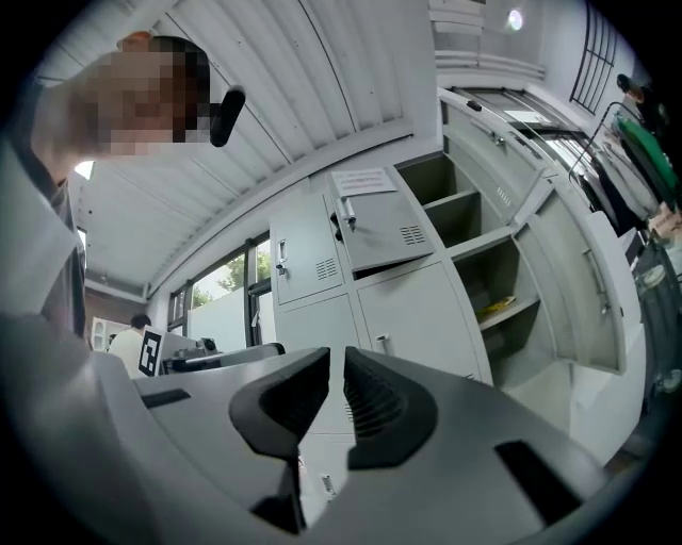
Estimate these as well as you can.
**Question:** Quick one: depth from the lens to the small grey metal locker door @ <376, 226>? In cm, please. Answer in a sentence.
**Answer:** The small grey metal locker door @ <376, 226> lies at roughly 47.0cm from the camera.

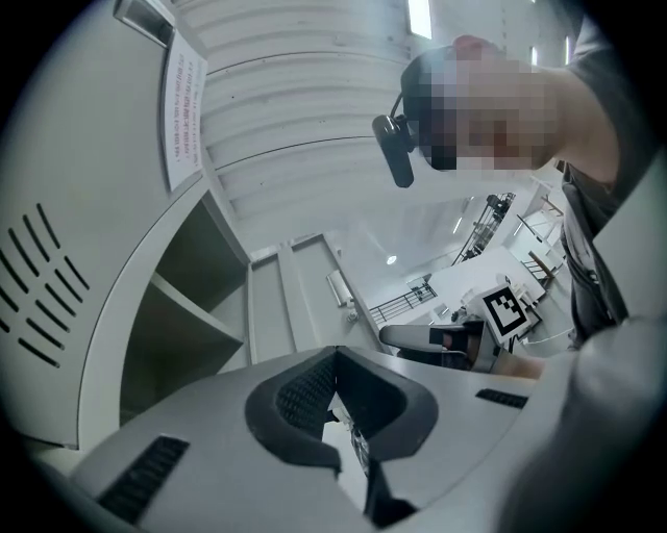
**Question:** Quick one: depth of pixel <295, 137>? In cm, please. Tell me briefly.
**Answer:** Pixel <295, 137> lies at roughly 103.3cm from the camera.

